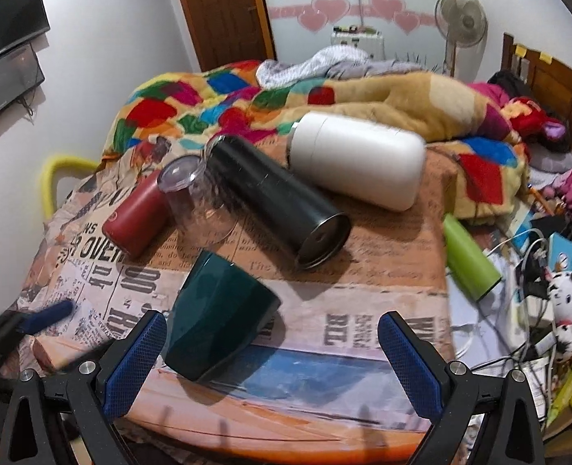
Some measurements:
What distance separates the surface at x=158, y=297 from the camera?
Answer:
I'd estimate 24 cm.
Is the distance from the camera to the surface at x=308, y=415 smaller than the distance from the camera to the surface at x=389, y=199? Return a boolean.
Answer:
true
Need to know if the surface at x=187, y=212 is further from the camera than the surface at x=197, y=432. Return a boolean.
Answer:
true
Estimate the real-world distance between the surface at x=389, y=199 and the surface at x=187, y=212.
Answer:
I get 20 cm.
The surface at x=371, y=383 or the surface at x=75, y=167: which one is nearer the camera?
Answer:
It looks like the surface at x=371, y=383 is nearer.
